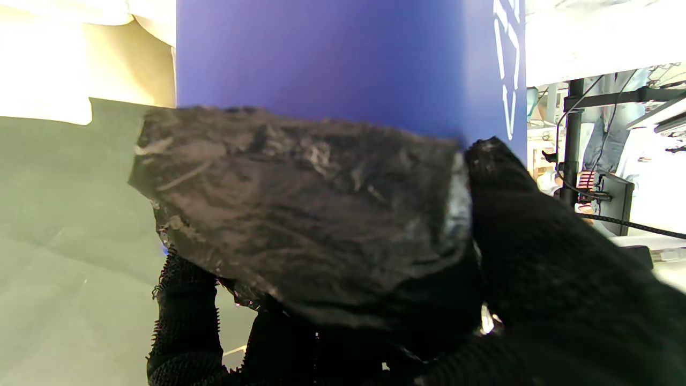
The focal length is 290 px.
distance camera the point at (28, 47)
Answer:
Approx. 38.1 centimetres.
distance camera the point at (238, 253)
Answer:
Approx. 7.6 centimetres.
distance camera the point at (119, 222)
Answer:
Approx. 46.2 centimetres.
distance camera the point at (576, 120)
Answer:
Approx. 84.3 centimetres.
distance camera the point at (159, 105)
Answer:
Approx. 49.8 centimetres.
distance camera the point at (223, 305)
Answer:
Approx. 58.8 centimetres.
